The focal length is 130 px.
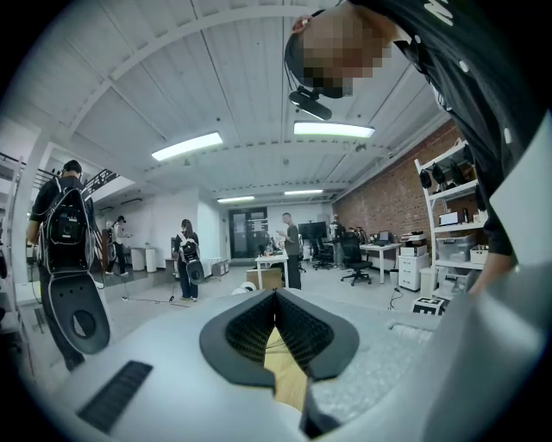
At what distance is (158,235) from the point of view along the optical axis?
3.390m

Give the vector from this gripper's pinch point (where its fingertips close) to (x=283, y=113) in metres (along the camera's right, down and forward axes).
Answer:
(0.127, -1.715, 1.534)

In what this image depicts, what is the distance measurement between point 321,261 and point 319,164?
10.808 ft

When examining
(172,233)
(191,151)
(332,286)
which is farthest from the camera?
(172,233)

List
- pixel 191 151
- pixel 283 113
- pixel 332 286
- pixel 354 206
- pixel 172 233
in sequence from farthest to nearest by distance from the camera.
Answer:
pixel 354 206 → pixel 172 233 → pixel 332 286 → pixel 191 151 → pixel 283 113

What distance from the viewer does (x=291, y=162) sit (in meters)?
3.078

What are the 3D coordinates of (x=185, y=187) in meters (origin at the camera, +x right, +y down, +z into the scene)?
(-2.813, -1.109, 3.614)

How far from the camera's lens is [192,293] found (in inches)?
85.04

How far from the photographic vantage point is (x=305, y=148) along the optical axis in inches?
91.73

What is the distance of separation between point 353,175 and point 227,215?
509.7cm

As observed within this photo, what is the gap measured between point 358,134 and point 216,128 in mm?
2243

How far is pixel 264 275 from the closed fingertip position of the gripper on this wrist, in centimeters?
256.3

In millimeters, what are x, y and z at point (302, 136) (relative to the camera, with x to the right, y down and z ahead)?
(526, -1625, 2182)

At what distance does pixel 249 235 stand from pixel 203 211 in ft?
6.866

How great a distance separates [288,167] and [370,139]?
6.794ft

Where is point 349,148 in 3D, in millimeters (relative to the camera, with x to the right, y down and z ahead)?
(1573, -1543, 2296)

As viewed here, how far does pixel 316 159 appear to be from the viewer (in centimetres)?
295.1

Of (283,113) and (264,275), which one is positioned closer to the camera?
(283,113)

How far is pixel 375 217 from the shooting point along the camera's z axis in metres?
3.187

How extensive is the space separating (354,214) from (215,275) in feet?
17.175

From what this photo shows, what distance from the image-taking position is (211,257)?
4109 millimetres

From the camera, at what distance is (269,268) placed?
2577 mm

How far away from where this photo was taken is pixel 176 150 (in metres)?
1.557

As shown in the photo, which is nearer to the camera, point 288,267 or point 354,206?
point 288,267

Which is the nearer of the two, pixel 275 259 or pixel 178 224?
pixel 275 259

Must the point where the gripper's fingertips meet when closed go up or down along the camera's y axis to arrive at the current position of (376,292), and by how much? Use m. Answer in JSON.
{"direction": "down", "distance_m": 1.232}

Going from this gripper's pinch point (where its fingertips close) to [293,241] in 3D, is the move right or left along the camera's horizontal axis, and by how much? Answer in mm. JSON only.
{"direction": "right", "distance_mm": 357}
